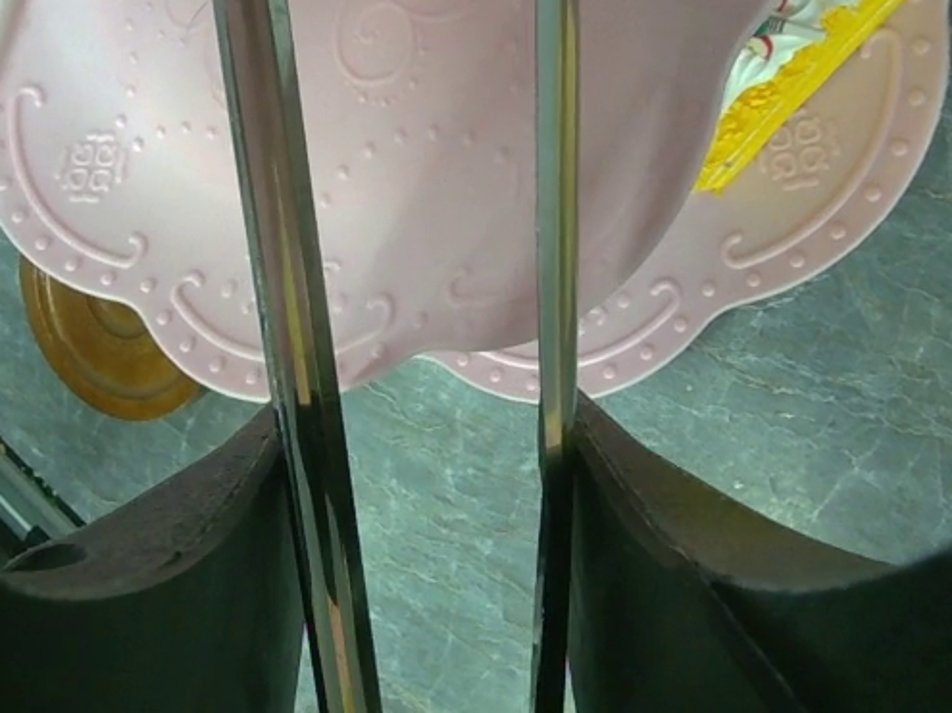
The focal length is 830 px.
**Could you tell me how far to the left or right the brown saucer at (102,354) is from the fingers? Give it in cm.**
Just about 14.1 cm to the left.

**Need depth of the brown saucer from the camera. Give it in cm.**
35.1 cm from the camera.

